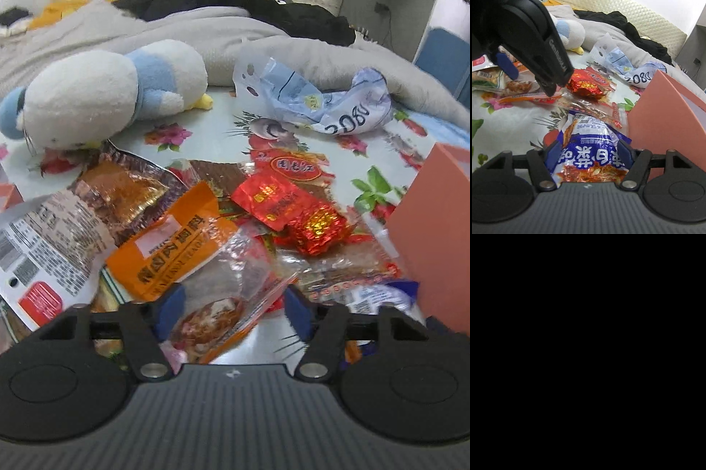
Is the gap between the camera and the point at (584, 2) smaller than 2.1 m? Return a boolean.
true
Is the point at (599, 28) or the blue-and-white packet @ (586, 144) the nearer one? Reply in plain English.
The closer one is the blue-and-white packet @ (586, 144).
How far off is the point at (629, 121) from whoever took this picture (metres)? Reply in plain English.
0.257 m or so.
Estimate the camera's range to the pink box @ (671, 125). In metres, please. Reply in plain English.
It's about 0.135 m away.
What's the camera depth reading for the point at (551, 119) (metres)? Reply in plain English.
The depth is 0.204 m.
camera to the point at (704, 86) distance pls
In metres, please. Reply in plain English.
Roughly 1.360 m.
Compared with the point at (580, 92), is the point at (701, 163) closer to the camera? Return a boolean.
true
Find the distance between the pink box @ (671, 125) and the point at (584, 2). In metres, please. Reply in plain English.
~1.890 m
